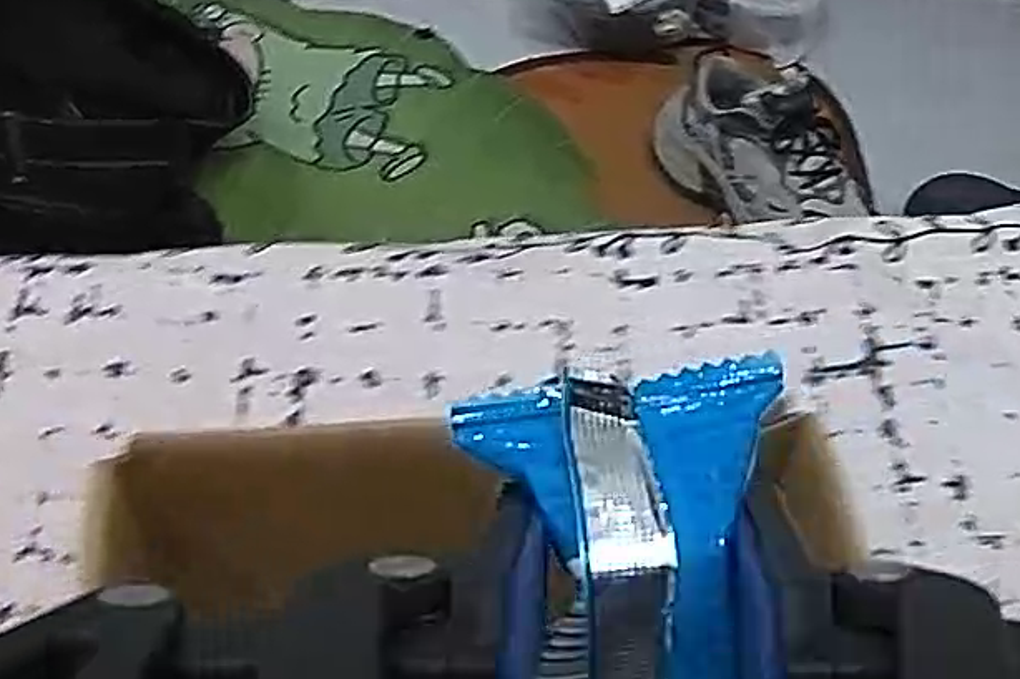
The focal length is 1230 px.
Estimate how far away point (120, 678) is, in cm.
8.0
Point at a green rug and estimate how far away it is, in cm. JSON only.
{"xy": [372, 135], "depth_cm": 114.5}
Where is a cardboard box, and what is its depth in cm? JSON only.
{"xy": [216, 517], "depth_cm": 25.3}
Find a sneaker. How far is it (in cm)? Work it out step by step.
Position in the image: (741, 141)
Opposite edges: (654, 141), (835, 130)
Span in pixels = sqrt((835 - 654)^2 + (141 - 130)^2) = 181 px
Physical span: about 17.0 cm
Distance from the camera = focal length * physical span / span in pixels = 1230 * 17.0 / 181 = 115.5 cm
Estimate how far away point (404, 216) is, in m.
1.07
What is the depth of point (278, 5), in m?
1.29
